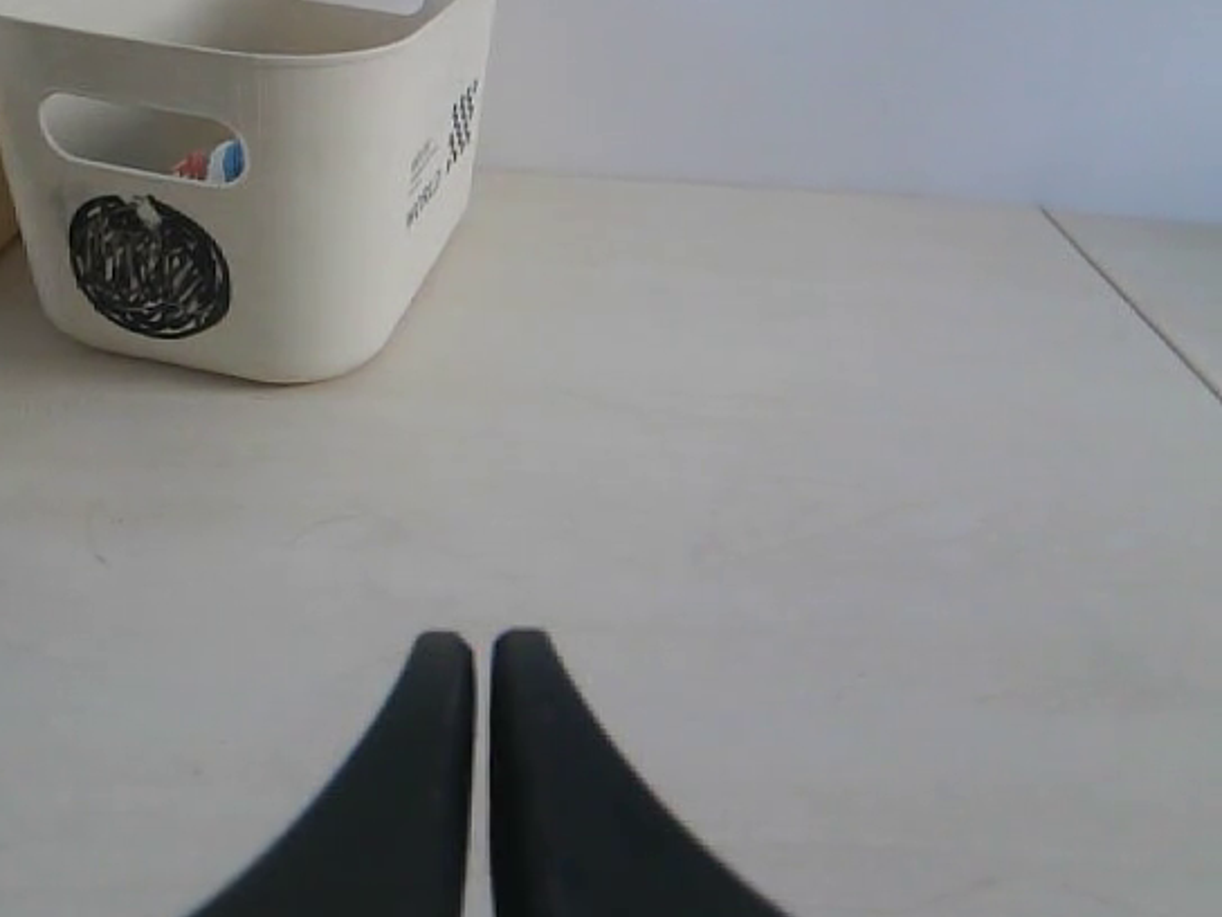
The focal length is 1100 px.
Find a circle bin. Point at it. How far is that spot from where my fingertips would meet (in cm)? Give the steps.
Where the fingertips would meet: pixel (494, 706), depth ≈ 12.0 cm
Circle bin: pixel (335, 21), depth ≈ 59.9 cm
Ahead = object depth - fingertip depth = 59.9 - 12.0 = 47.9 cm
Right of the fingertips ≈ -8.8 cm
Down from the fingertips ≈ -24.2 cm
Distance = √(ahead² + right² + down²) = √(47.9² + (-8.8)² + (-24.2)²) = 54.4 cm
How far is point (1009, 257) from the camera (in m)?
0.620
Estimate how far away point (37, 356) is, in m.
0.468
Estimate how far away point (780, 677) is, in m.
0.355
